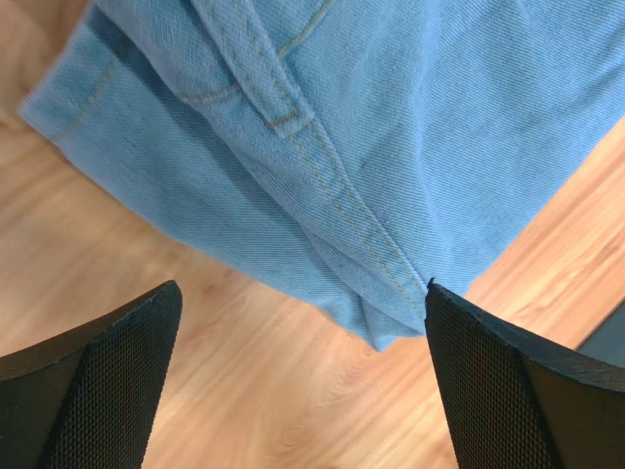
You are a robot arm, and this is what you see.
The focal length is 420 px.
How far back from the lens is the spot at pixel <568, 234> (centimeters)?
Approximately 28.5 cm.
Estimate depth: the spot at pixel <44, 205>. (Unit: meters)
Around 0.153 m.
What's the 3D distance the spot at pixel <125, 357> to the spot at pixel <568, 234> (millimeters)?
About 285 mm apart.
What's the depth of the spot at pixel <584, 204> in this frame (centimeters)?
28.0 cm.
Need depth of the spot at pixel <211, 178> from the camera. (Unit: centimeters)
The depth is 16.2 cm.
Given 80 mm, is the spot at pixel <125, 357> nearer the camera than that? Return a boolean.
false
